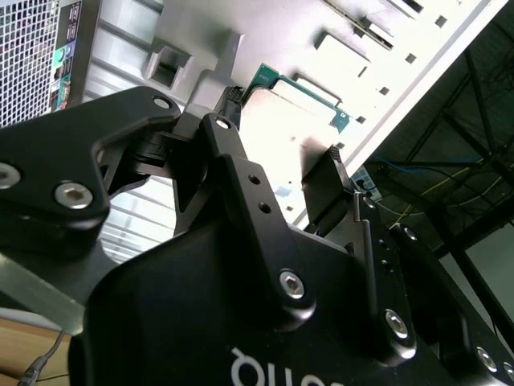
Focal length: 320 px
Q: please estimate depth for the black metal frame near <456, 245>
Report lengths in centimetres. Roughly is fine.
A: around 126 cm
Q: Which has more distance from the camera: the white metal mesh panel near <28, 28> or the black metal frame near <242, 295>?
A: the white metal mesh panel
